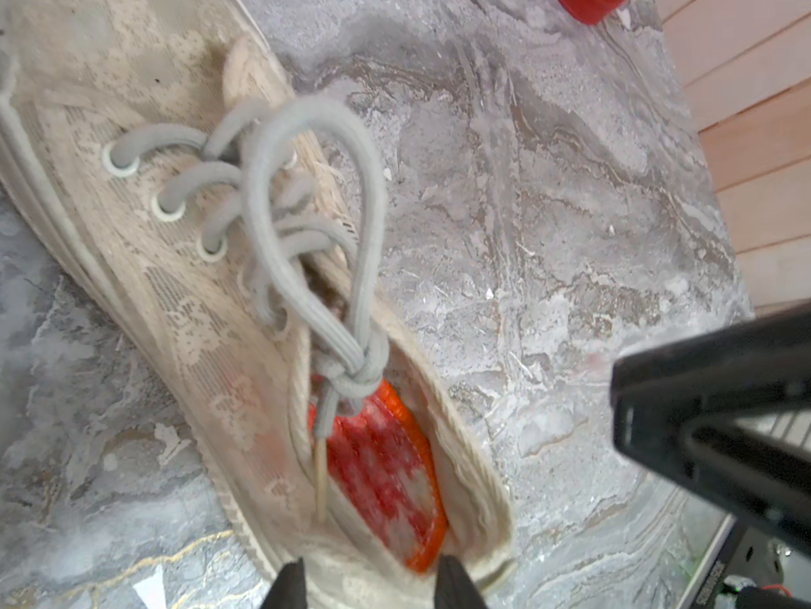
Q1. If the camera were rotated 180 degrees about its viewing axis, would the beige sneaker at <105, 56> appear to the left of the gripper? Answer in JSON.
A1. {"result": "no"}

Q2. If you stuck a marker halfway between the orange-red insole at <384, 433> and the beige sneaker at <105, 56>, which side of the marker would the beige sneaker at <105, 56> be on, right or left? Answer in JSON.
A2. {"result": "left"}

